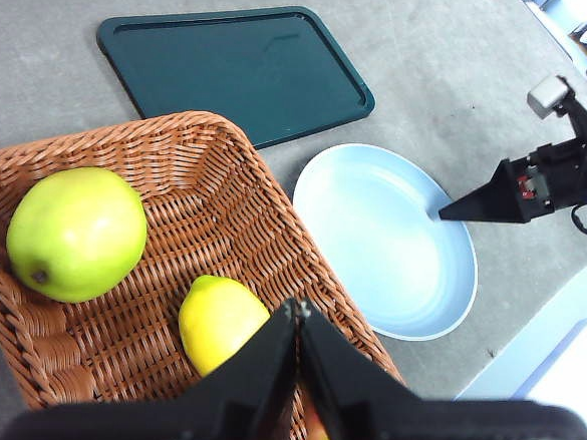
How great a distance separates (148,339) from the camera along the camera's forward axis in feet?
1.005

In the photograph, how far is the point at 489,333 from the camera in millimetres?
451

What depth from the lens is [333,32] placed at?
580 millimetres

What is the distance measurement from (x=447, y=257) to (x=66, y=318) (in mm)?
357

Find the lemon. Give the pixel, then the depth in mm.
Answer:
[217,322], 273 mm

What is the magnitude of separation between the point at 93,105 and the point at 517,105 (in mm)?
594

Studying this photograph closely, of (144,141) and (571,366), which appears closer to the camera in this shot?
(144,141)

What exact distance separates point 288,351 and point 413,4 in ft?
2.378

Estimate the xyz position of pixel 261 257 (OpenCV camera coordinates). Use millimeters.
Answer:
(-25, 29, 353)

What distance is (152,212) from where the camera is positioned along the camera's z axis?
1.165 ft

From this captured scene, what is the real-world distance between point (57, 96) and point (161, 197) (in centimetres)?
12.4

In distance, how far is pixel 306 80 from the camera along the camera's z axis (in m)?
0.508

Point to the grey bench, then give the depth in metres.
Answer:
[441, 91], 0.622 metres

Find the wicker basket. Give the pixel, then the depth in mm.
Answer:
[261, 222], 349 mm

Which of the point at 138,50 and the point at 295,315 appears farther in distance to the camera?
the point at 138,50

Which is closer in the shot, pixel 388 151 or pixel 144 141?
pixel 144 141

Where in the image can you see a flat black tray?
[235,70]

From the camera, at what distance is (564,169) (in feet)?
1.283

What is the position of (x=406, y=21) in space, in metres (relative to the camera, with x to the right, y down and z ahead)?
(0.166, -0.292, 0.671)

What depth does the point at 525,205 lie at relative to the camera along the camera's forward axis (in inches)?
16.25

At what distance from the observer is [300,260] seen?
33.5 centimetres

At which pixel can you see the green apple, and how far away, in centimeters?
(75, 234), 24.8 centimeters
